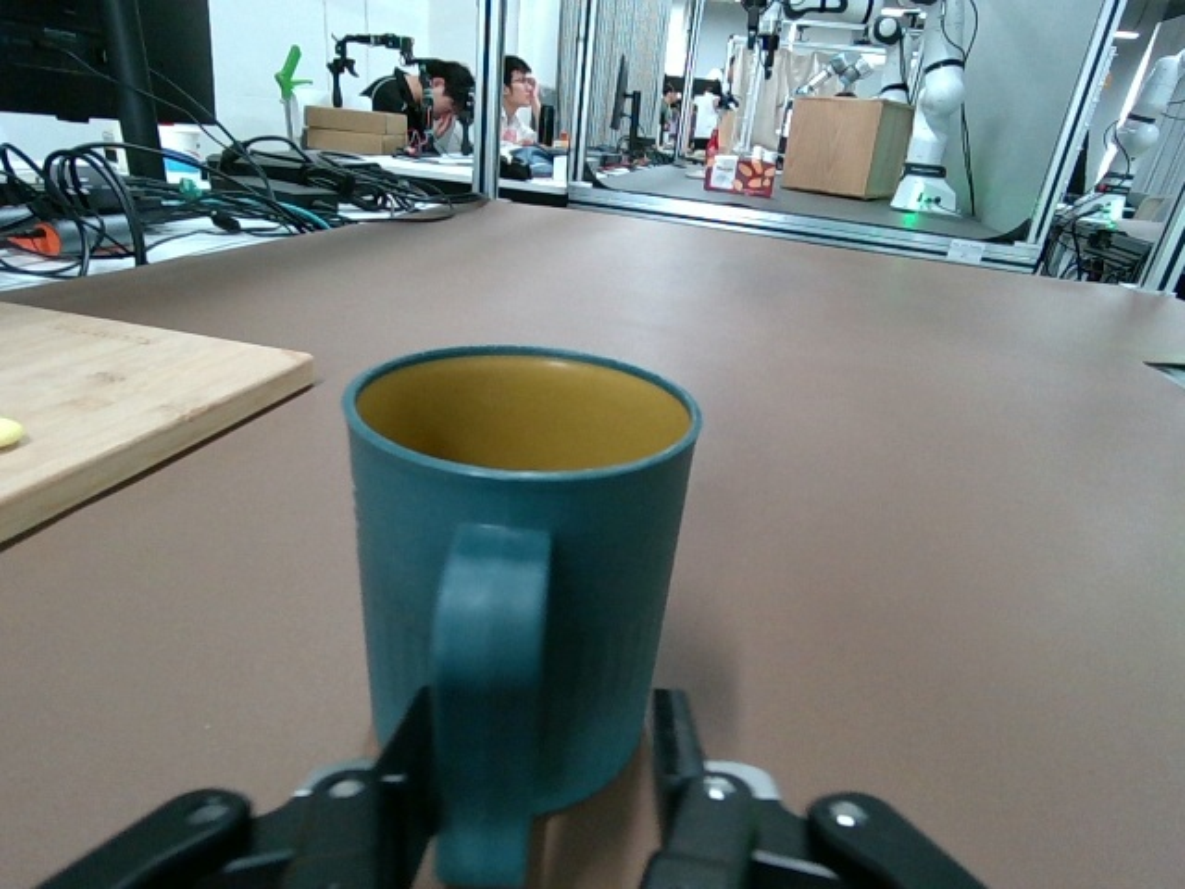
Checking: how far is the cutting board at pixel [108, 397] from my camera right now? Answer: The camera is 0.333 m from the cutting board at pixel [108, 397].
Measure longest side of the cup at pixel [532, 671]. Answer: Around 0.118 m, longest side.
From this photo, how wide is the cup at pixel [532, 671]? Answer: Maybe 0.068 m.
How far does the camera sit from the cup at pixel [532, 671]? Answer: Roughly 0.121 m from the viewpoint.
